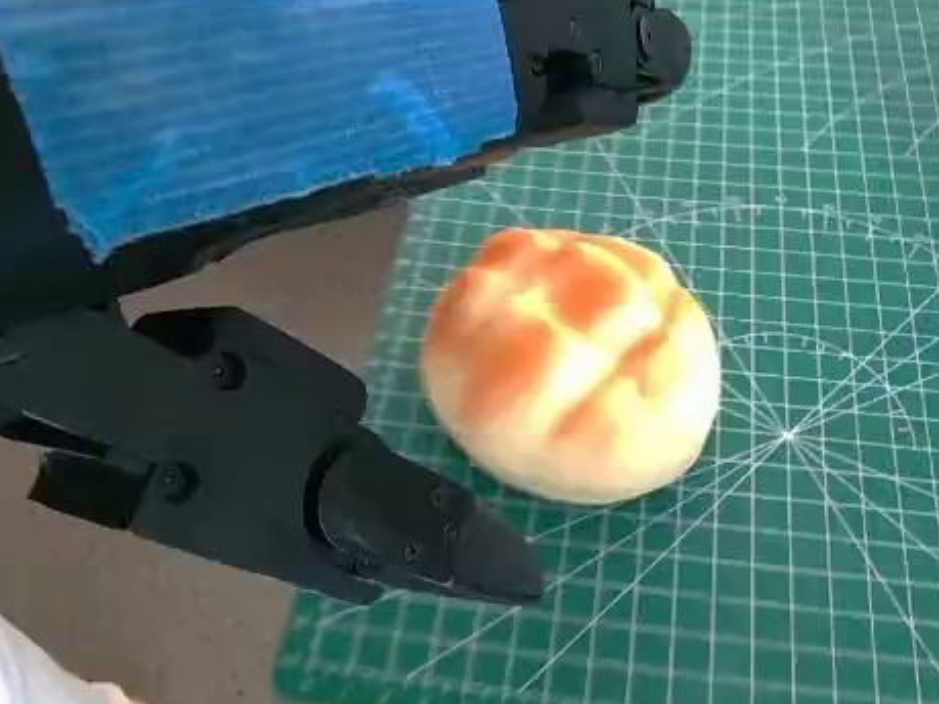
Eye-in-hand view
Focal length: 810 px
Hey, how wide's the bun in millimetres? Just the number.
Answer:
72
